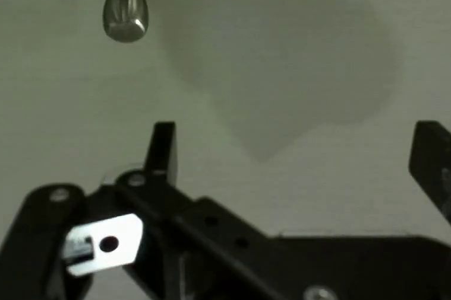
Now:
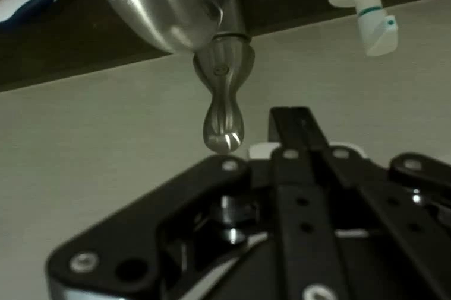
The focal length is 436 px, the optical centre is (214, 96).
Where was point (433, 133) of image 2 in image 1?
[353, 33]
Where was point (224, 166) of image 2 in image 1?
on the gripper
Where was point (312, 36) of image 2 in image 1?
out of view
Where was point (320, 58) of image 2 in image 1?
out of view
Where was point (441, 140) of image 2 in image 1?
[361, 40]
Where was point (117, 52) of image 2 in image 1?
out of view
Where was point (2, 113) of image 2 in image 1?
out of view
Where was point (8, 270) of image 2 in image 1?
out of view
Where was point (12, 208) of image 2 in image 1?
out of view
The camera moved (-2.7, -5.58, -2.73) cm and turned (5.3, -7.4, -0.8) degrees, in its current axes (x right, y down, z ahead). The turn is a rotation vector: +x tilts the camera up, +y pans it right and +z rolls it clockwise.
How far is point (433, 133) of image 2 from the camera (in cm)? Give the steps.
Same point in image 1: (353, 33)
Lens distortion: small
Corrected for the turn = (353, 33) rotated by (-5.3, 7.4, 0.8) degrees = (417, 74)
Disparity in y = 74 - 133 = -59 px
Pixels from centre = 74 - 96 = -22 px
Depth = (focal length * move down - pixels from centre * move ahead) / disparity = (436 * (-5.58) - (-22) * (-2.73)) / (-59) = (-2432.88 - 60.06) / (-59) = -2492.94 / (-59) = 42.3 cm
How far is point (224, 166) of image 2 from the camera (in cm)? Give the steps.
Same point in image 1: it moves with the camera, so can't triangulate
Depth ≈ 11.9 cm
